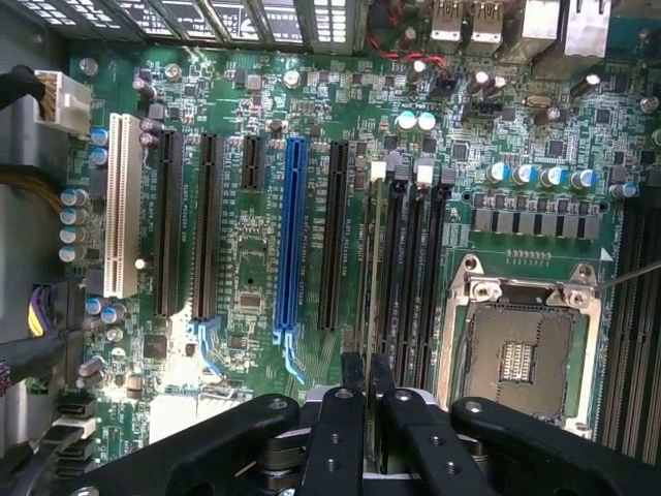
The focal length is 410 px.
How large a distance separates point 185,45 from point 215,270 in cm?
10.9

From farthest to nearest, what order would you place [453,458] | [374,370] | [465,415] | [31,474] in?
[31,474], [374,370], [465,415], [453,458]

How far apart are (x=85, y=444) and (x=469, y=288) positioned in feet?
0.678

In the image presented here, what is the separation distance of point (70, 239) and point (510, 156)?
0.702 ft

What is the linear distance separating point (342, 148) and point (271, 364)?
111 mm

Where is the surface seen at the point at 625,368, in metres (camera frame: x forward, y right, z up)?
(0.200, 0.147, -0.057)

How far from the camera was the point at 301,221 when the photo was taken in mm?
194

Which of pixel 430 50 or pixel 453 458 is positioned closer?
pixel 453 458

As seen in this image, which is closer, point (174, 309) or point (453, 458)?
point (453, 458)

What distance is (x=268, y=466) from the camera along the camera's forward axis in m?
0.097

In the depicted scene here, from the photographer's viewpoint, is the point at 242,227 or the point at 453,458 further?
the point at 242,227

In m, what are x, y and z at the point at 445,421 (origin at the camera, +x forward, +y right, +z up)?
(0.102, 0.029, -0.042)

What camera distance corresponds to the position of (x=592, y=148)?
0.632 ft

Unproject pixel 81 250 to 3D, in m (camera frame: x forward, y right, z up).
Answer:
(0.199, -0.123, 0.001)

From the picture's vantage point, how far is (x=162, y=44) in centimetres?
19.4

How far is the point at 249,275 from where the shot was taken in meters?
0.201

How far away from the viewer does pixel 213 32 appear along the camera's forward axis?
18.3cm

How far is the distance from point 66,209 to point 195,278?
7.0cm

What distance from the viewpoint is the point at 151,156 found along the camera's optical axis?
0.197 metres

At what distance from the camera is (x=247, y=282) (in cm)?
20.2

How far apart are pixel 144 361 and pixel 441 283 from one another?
0.155 m

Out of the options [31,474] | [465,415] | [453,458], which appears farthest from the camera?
[31,474]

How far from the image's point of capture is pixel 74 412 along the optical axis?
20.1 cm
